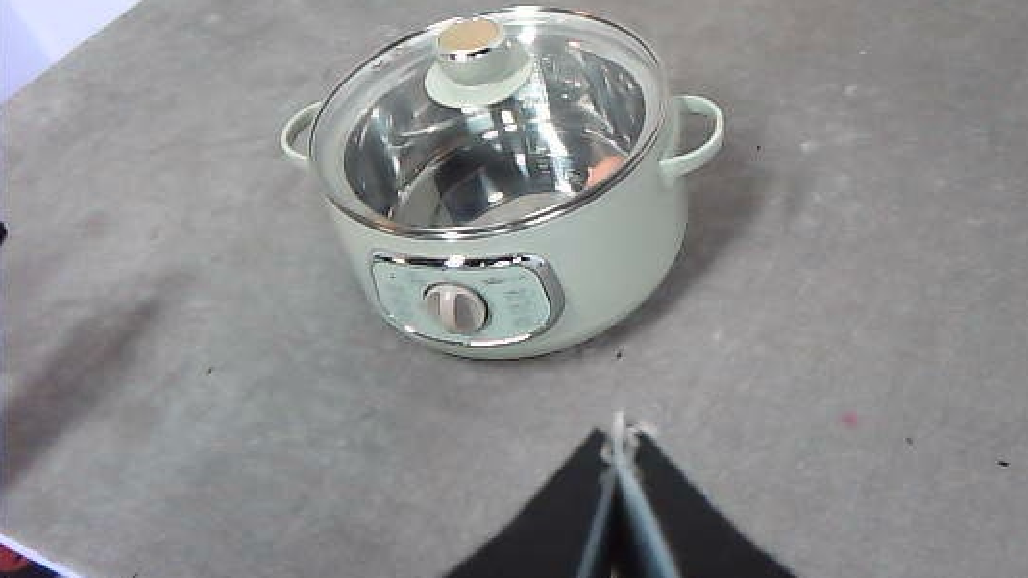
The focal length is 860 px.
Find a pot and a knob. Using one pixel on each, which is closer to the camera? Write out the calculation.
Pot: pixel (498, 164), depth: about 67.9 cm
Knob: pixel (454, 304), depth: about 52.7 cm
Comparison: 52.7 < 67.9
Closer: knob
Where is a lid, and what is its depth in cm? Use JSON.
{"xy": [519, 125], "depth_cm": 66.2}
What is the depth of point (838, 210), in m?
0.664
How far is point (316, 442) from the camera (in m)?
0.579
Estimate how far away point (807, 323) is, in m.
0.595
